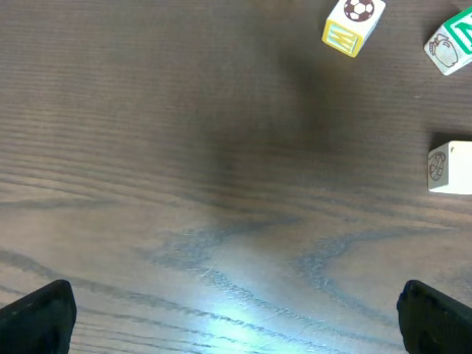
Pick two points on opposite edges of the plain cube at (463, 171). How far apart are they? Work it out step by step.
Actual size: about 3.3 cm
Edge pixels: (463, 141), (463, 193)
Size in pixels = 193 - 141 = 52 px
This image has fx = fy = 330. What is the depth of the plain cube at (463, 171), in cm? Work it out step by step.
Distance = focal length * actual size / size in pixels = 330 * 3.3 / 52 = 20.9 cm
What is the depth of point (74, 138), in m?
0.28
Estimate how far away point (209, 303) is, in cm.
24.4
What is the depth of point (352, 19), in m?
0.23
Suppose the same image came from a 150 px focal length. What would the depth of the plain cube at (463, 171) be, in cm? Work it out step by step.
Distance = focal length * actual size / size in pixels = 150 * 3.3 / 52 = 9.5 cm
